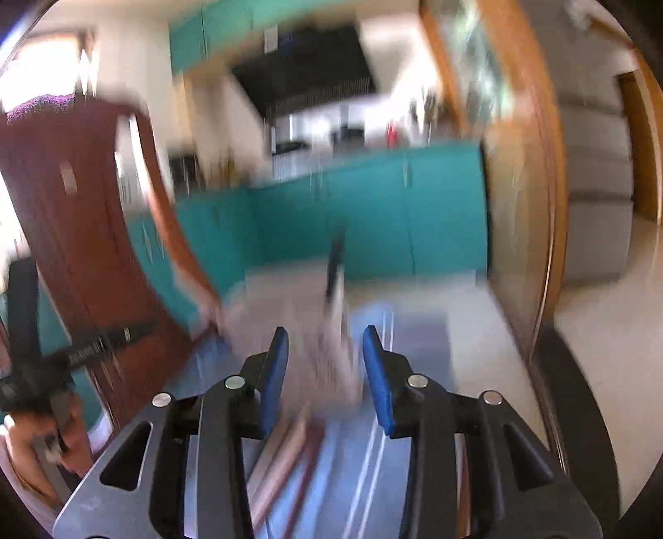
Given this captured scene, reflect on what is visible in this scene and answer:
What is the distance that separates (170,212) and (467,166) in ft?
4.061

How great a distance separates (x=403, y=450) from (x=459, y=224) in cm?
120.7

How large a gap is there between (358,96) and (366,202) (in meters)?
0.802

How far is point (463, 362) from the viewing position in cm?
83.3

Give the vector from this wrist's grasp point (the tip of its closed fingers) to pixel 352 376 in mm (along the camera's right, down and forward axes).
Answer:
(28, 92, 160)

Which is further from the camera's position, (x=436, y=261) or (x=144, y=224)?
(x=436, y=261)

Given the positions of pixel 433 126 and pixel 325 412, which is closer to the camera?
pixel 325 412

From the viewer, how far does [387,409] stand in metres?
0.070

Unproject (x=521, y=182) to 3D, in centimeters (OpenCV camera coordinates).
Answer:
(68.4, -31.1, 67.5)

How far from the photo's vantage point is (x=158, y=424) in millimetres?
52

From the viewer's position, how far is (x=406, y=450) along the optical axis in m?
0.212

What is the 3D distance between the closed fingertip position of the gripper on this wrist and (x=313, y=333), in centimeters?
13.3

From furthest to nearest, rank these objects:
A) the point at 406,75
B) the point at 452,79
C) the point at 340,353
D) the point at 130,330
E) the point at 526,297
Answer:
the point at 406,75, the point at 452,79, the point at 526,297, the point at 340,353, the point at 130,330

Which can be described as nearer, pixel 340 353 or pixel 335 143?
pixel 340 353

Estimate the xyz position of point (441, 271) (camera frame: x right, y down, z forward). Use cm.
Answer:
(62.2, 0.6, 130.3)

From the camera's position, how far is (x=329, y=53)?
1.119m

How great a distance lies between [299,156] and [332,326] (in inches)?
56.39

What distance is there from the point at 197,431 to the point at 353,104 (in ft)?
5.929

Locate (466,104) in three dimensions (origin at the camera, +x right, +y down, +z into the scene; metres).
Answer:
(0.761, -0.911, 1.030)

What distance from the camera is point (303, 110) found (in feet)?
4.896

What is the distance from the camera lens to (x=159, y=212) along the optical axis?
382 mm

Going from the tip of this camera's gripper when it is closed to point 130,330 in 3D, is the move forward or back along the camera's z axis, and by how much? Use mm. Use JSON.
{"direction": "forward", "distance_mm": 37}

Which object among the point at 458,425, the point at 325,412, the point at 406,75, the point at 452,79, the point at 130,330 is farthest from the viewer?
the point at 406,75

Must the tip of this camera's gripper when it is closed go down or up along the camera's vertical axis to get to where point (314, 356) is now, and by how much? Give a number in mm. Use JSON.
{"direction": "down", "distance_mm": 60}

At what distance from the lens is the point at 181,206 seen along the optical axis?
2.989 feet

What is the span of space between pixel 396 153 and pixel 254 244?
2.950 feet

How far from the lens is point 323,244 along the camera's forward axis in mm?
1406
